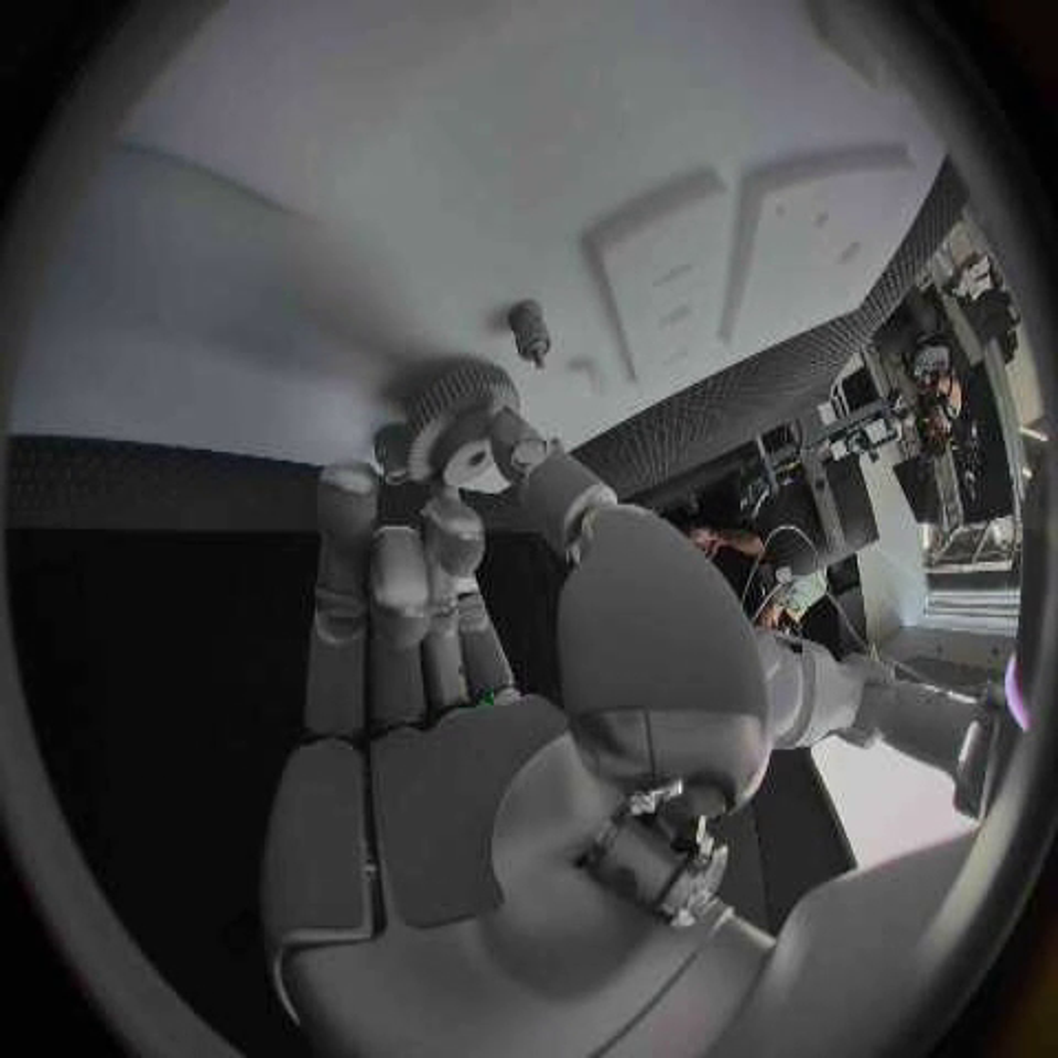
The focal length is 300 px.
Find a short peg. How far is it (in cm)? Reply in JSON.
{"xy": [530, 331], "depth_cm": 10.1}
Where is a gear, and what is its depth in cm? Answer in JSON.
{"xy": [450, 417], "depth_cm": 12.4}
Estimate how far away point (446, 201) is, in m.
0.060
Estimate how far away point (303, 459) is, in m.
0.137
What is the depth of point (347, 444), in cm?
14.2
